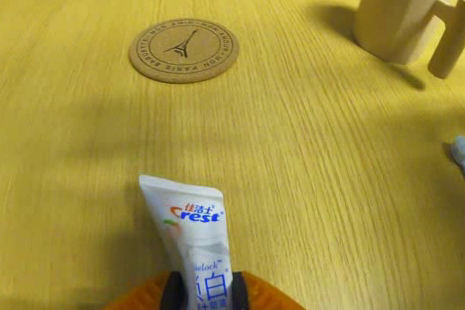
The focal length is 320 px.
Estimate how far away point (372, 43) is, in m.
0.250
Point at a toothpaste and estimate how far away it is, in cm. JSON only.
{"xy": [185, 205], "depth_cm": 14.0}
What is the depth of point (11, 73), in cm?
23.9
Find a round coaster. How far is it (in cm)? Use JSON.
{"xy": [185, 50], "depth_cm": 24.9}
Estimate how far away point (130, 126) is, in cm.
20.8
